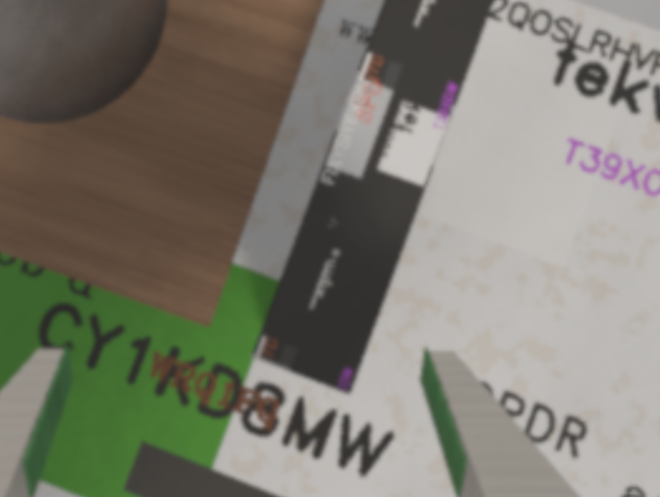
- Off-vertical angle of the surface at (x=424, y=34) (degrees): 90
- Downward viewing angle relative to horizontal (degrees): 87
